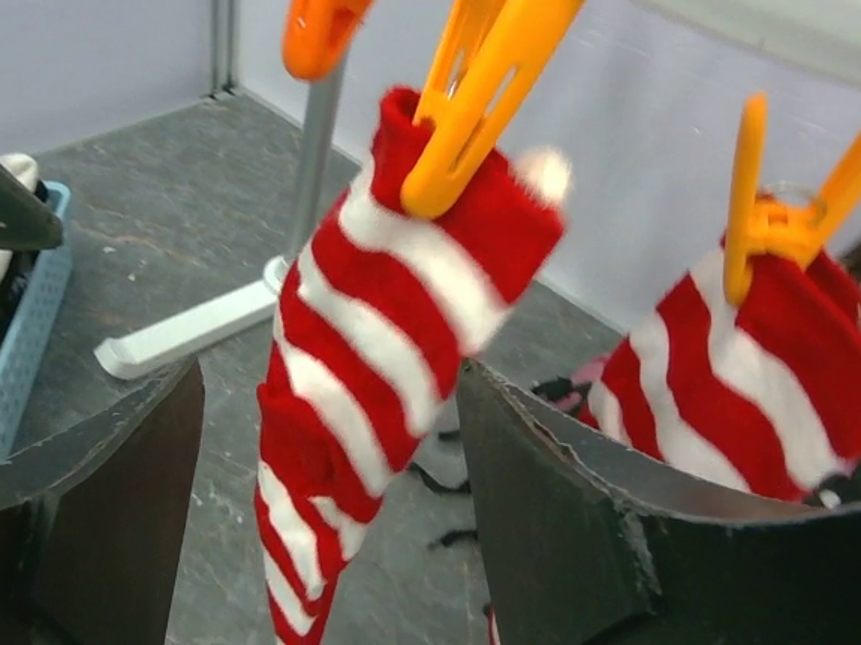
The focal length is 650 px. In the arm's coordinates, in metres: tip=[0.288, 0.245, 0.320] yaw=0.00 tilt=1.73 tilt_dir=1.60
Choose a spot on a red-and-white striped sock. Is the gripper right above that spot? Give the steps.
Red-and-white striped sock: pixel (403, 286)
Where the gripper would land: (283, 607)
Error right in the image ≈ 0.017 m
Error up in the image ≈ 0.022 m
Image right, in the arm's axes = (cos(yaw), sin(yaw)) = (cos(0.00), sin(0.00)) = (1.000, 0.000)
Image up, in the arm's axes = (-sin(yaw), cos(yaw)) = (0.000, 1.000)
Move = error right × image right + error up × image up = 0.017 × (1.000, 0.000) + 0.022 × (0.000, 1.000) = (0.017, 0.022) m
Goal = tip + move = (0.288, 0.245) + (0.017, 0.022) = (0.305, 0.267) m
Length of the move = √(0.017² + 0.022²) = 0.028 m
Lined up (within 0.02 m)? 0.028 ≥ 0.02, so no
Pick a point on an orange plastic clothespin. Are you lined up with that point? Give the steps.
Orange plastic clothespin: pixel (333, 2)
Where the gripper would land: (283, 607)
Error right in the image ≈ -0.008 m (measured parallel to the ground, though from here the point appears right of the landing spot)
Error up in the image ≈ 0.074 m
Image right, in the arm's axes = (cos(yaw), sin(yaw)) = (cos(0.00), sin(0.00)) = (1.000, 0.000)
Image up, in the arm's axes = (-sin(yaw), cos(yaw)) = (0.000, 1.000)
Move = error right × image right + error up × image up = -0.008 × (1.000, 0.000) + 0.074 × (0.000, 1.000) = (-0.008, 0.074) m
Goal = tip + move = (0.288, 0.245) + (-0.008, 0.074) = (0.280, 0.319) m
Length of the move = √((-0.008)² + 0.074²) = 0.074 m
Lined up (within 0.02 m)? 0.074 ≥ 0.02, so no
